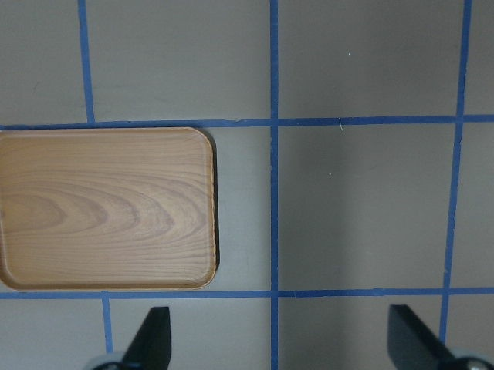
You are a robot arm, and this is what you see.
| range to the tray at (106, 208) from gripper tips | 39 centimetres |
